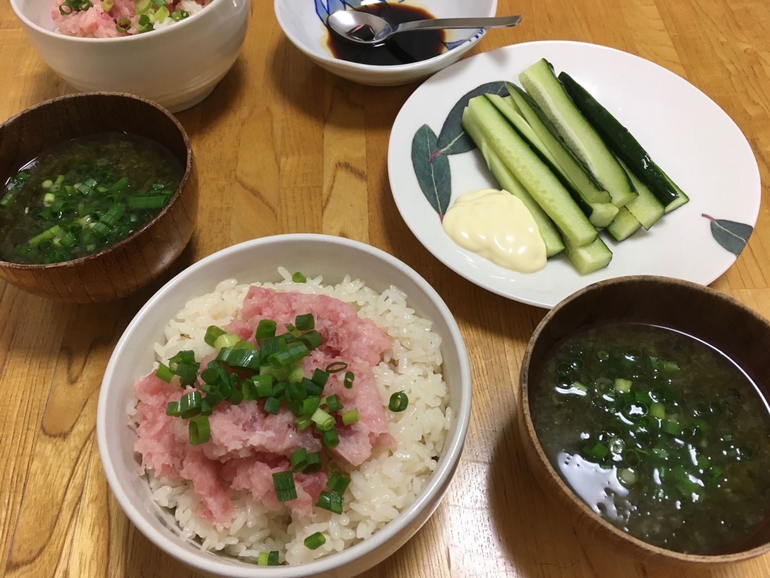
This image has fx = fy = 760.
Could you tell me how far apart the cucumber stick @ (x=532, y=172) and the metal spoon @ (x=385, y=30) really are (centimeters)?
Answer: The distance is about 15.6 cm.
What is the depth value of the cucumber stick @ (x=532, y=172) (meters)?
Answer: It's roughly 0.435 m from the lens.
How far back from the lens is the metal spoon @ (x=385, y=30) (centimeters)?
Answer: 51.1 cm from the camera.
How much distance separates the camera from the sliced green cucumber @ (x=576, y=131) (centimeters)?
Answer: Around 45.0 cm.
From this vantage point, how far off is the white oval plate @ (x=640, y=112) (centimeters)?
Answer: It's roughly 46.5 cm from the lens.
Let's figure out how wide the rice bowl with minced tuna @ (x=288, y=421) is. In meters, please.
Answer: roughly 0.135 m
